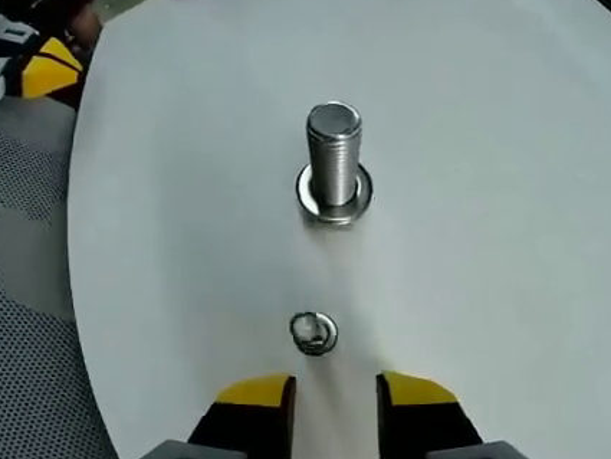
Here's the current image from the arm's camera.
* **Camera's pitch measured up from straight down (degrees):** 22
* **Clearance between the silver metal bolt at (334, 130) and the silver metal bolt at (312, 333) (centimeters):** 5
